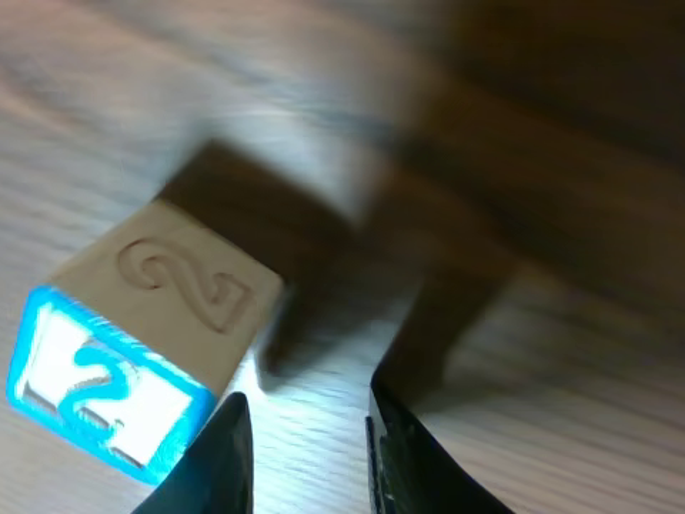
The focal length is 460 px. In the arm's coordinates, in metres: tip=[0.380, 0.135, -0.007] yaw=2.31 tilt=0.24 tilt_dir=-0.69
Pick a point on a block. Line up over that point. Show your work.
Block: at (146, 316)
Going straight down, the gripper lands at: (304, 403)
Error right in the image ≈ -0.019 m
Error up in the image ≈ 0.034 m
Image right, in the arm's axes = (cos(yaw), sin(yaw)) = (cos(2.31), sin(2.31)) = (-0.674, 0.739)
Image up, in the arm's axes = (-sin(yaw), cos(yaw)) = (-0.739, -0.674)
Move = error right · image right + error up · image up = -0.019 · (-0.674, 0.739) + 0.034 · (-0.739, -0.674) = (-0.012, -0.037) m
New position = tip + move = (0.380, 0.135) + (-0.012, -0.037) = (0.368, 0.098) m
Distance to move = √((-0.012)² + (-0.037)²) = 0.039 m
Lined up before moving (within 0.02 m)? 0.039 ≥ 0.02, so no
